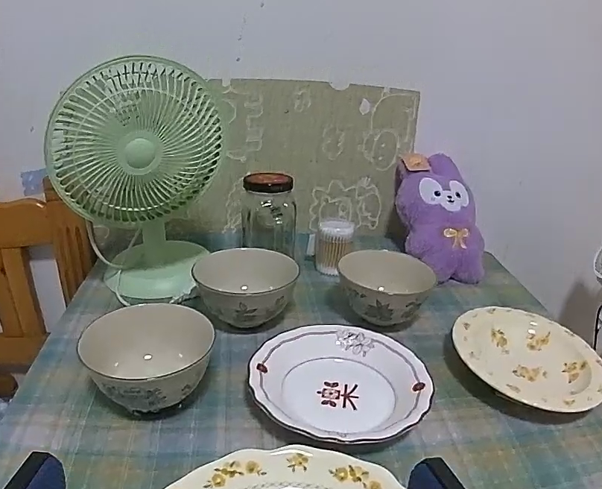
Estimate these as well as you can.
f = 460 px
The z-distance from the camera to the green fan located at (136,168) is 48.4 centimeters.
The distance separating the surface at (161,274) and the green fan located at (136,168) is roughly 18.9 centimeters.
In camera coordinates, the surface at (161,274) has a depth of 62.0 centimeters.
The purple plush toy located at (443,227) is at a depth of 68.6 centimeters.
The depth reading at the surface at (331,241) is 67.0 centimeters.
